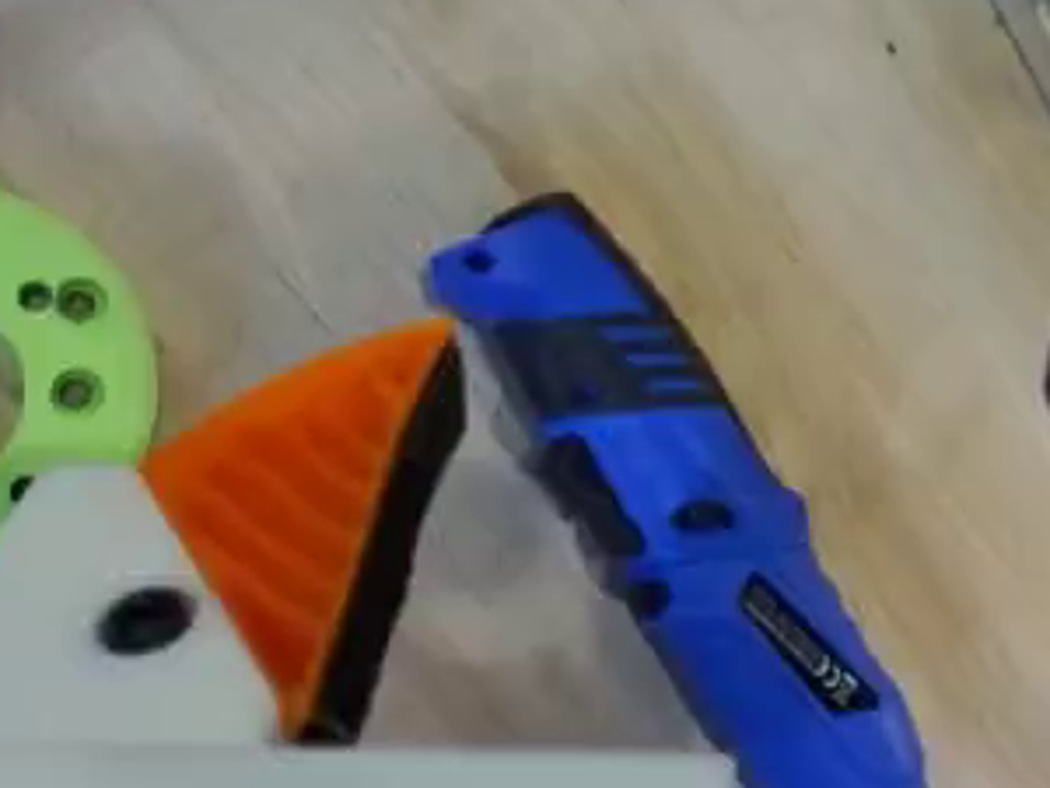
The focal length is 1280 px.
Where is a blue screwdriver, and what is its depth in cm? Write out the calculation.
Pixel: (677, 502)
Opposite edges: (634, 619), (802, 505)
Span in pixels = √((802 - 634)² + (619 - 505)²) = 203 px
Physical span ≈ 5.0 cm
Distance = focal length × physical span / span in pixels = 1280 × 5.0 / 203 = 31.5 cm
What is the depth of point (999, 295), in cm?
42.3
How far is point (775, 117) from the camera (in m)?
0.387
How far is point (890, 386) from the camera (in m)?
0.397
